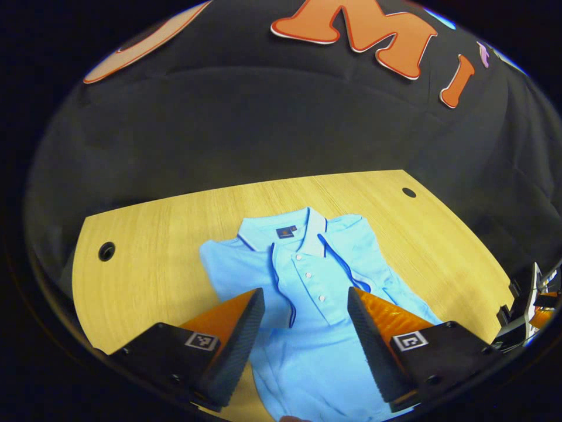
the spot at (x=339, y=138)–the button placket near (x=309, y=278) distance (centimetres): 36.7
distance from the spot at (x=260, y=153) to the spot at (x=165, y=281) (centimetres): 34.4
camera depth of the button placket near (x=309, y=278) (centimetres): 26.7
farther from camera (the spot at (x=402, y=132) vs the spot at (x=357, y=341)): spot at (x=402, y=132)
